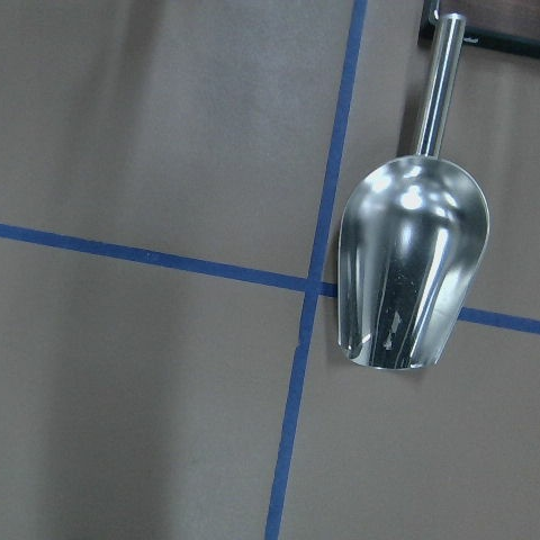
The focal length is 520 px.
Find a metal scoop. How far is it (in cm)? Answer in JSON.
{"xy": [414, 225], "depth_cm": 34.2}
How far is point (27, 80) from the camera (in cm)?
39.5
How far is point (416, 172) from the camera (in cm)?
34.0
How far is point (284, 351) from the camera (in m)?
0.38
